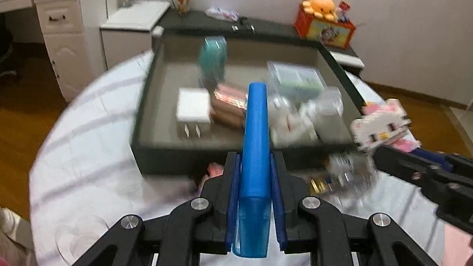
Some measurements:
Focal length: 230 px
1. Tell me whether the dark green box located at (156, 148) is left or right of the flat blue case located at (255, 151) in the image.
left
2. Toward which side of the image, left or right, must the orange plush move to be horizontally centred?
left
3. Toward the dark green box located at (156, 148): must the copper cylinder shift left or right in the frame?
left
4. Seen from the camera, does the dark green box located at (156, 148) appear farther or closer than the orange plush?
closer
5. Fingers open to 25 mm. Is the flat blue case located at (255, 151) too wide for them?
no
